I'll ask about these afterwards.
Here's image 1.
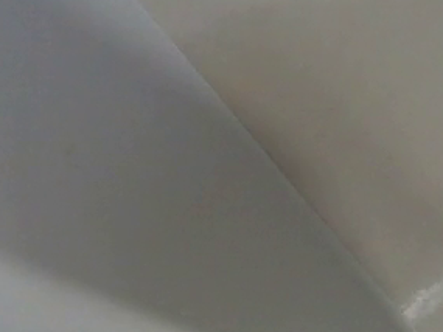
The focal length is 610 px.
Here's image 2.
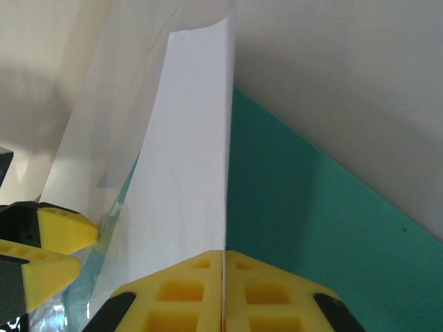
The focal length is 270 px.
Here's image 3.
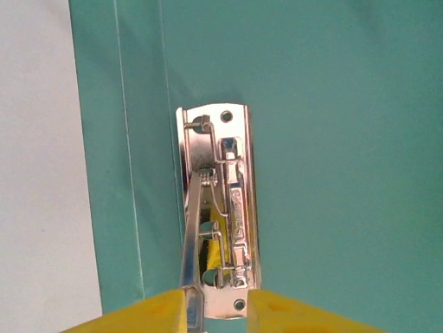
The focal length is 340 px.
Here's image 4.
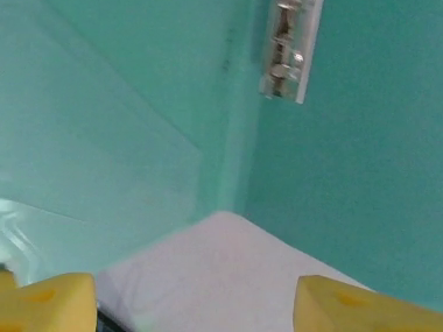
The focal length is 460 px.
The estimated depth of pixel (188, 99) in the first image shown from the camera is 0.082 meters.
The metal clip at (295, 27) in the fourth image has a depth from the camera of 0.311 meters.
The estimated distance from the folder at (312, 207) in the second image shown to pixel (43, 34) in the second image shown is 0.506 meters.
